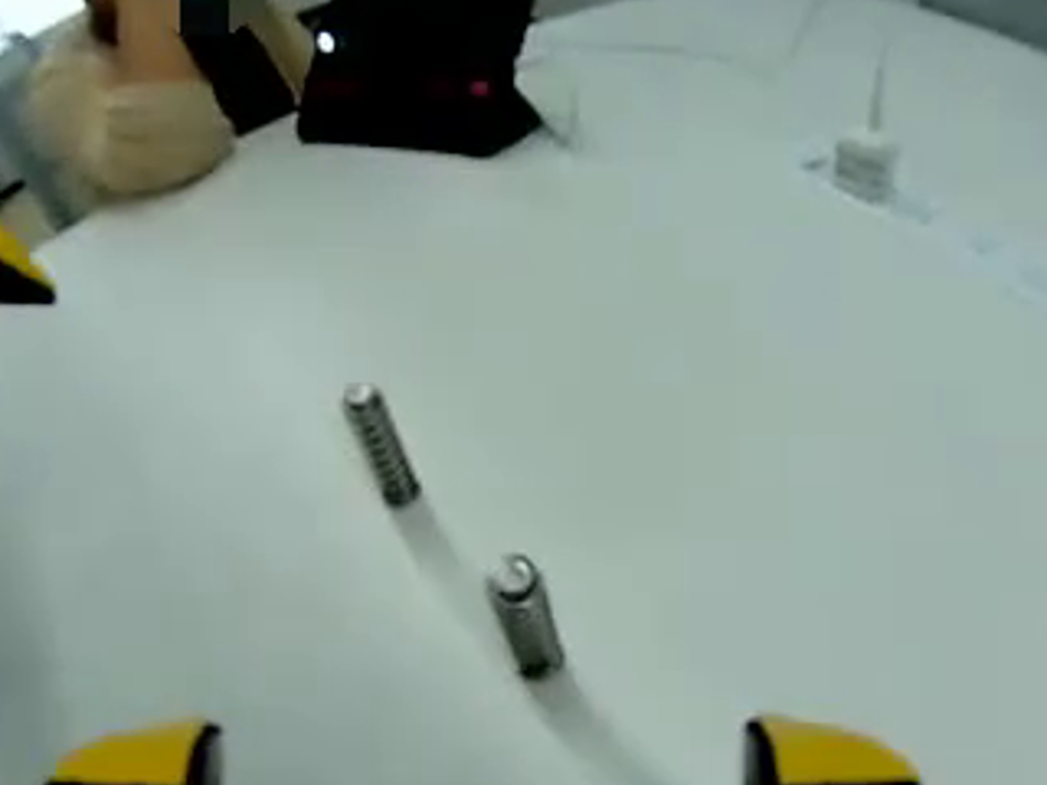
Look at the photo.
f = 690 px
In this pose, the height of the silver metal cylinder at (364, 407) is six centimetres.
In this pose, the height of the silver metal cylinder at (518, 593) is six centimetres.
